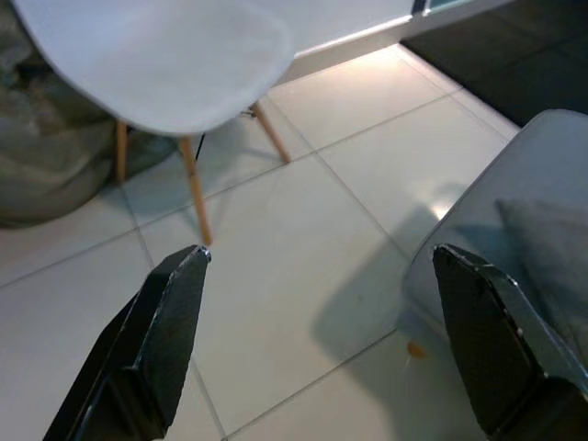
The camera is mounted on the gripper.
Query: Which lies at a shorter distance from the camera: the chair at [165, 55] or the spot at [518, 208]?
A: the spot at [518, 208]
B: the chair at [165, 55]
Result: A
Query: Determine whether the olive bag at [46, 165] is positioned farther from the camera than the spot at [128, 187].
A: No
B: Yes
Result: A
Query: Estimate the distance from the camera to the spot at [98, 390].
A: 6.2 cm
B: 3.4 cm
Result: A
Query: Tell me the distance from the viewpoint to the spot at [232, 316].
A: 87.7 cm
B: 48.8 cm
Result: A
